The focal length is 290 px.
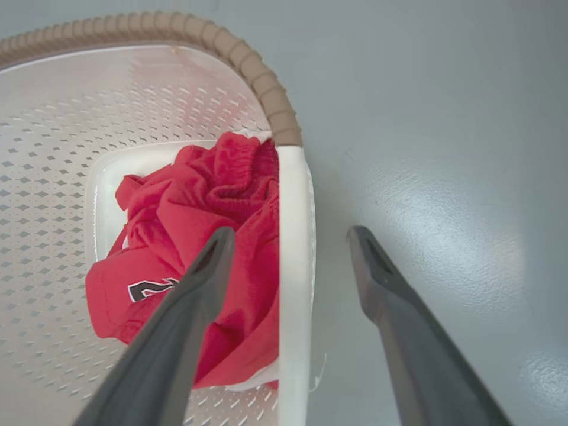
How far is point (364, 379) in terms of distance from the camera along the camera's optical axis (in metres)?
0.231

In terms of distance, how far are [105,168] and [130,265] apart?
16.1 centimetres

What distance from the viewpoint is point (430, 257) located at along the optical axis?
0.215 m

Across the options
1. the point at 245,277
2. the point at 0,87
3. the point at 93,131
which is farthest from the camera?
the point at 93,131

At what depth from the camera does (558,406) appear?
0.196 m

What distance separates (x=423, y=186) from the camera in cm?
21.4

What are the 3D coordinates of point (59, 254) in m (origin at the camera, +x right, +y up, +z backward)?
(-0.212, -0.039, -0.268)

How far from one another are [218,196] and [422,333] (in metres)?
0.128

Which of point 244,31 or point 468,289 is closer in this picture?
point 468,289

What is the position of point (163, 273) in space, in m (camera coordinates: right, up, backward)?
(-0.070, -0.035, -0.169)

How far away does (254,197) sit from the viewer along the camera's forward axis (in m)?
0.174

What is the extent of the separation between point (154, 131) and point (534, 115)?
0.278m

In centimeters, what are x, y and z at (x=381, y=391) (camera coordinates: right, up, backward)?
(7.7, -14.0, -22.7)

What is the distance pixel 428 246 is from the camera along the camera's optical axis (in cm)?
21.4

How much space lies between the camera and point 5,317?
22.6 centimetres

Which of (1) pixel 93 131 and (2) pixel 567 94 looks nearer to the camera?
(2) pixel 567 94

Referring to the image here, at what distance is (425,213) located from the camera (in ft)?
0.702

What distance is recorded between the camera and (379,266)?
0.091 meters

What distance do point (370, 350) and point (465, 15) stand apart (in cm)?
25.8

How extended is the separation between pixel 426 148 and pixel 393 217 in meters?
0.055

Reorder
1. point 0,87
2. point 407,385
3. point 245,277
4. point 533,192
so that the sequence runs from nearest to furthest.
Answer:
point 407,385 < point 245,277 < point 0,87 < point 533,192

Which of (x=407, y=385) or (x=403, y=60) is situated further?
(x=403, y=60)

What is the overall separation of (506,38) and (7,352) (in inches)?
17.08
